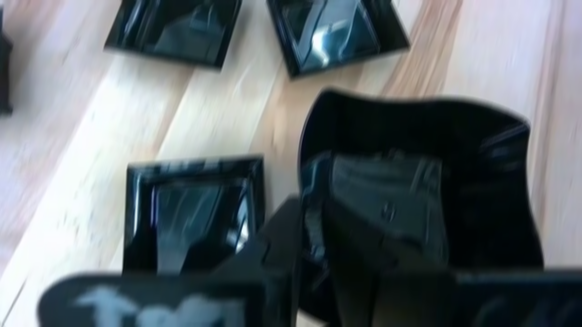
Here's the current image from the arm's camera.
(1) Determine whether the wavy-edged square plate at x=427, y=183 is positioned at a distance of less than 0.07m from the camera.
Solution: Nope
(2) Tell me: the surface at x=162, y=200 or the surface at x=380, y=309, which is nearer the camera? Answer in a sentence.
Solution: The surface at x=380, y=309 is nearer.
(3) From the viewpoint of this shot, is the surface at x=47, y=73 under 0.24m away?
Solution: Yep
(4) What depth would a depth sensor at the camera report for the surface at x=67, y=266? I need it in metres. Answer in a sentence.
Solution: It's roughly 0.140m from the lens.
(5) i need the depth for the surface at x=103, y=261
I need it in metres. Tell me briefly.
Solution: 0.140m.
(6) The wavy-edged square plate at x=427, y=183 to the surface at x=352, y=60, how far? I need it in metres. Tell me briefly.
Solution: Close to 0.071m.
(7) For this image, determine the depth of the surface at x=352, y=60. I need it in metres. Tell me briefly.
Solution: Roughly 0.150m.
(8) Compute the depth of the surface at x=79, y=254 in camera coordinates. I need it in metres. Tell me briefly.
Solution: About 0.141m from the camera.
